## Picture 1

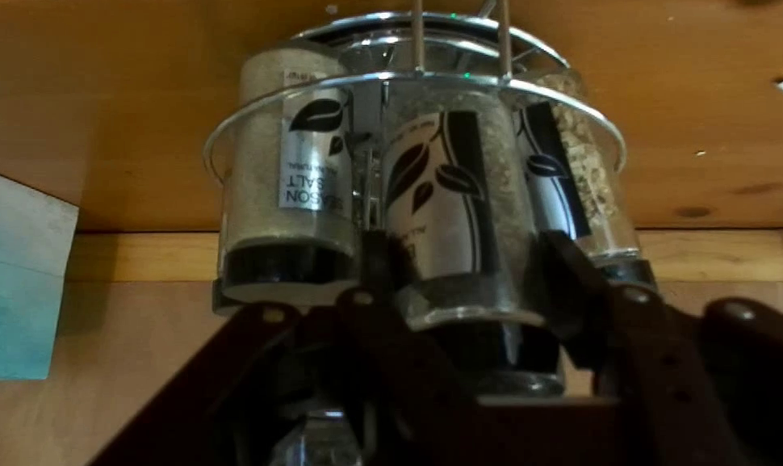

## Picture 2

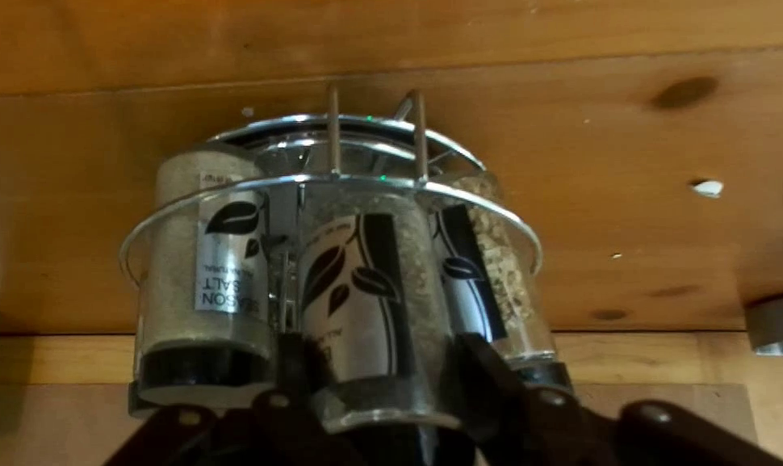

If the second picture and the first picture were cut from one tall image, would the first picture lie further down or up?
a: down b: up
a
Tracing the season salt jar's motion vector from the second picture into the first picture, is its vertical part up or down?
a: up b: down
a
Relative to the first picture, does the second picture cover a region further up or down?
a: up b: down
a
